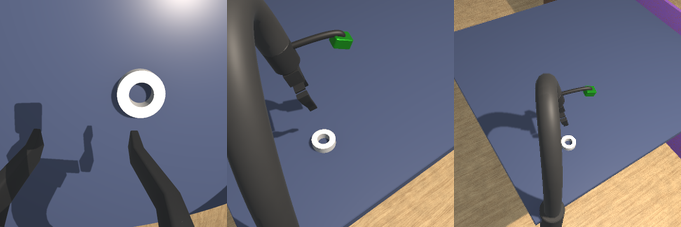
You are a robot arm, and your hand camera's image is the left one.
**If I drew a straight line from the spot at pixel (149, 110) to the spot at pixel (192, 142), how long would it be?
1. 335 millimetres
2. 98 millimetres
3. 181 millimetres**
2

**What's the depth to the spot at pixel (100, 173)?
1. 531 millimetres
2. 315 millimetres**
2

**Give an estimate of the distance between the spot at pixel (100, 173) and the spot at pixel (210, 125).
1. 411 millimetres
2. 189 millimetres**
2

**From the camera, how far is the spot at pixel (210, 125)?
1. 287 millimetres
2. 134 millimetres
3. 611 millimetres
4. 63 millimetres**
1

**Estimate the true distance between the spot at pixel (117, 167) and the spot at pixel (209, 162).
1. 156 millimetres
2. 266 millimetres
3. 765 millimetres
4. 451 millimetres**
1

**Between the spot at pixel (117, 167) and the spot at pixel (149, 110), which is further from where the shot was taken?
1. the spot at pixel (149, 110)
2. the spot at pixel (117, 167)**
2

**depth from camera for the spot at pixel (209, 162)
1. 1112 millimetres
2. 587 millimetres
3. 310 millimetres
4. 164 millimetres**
3

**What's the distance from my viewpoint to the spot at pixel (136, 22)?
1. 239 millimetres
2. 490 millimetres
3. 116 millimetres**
1

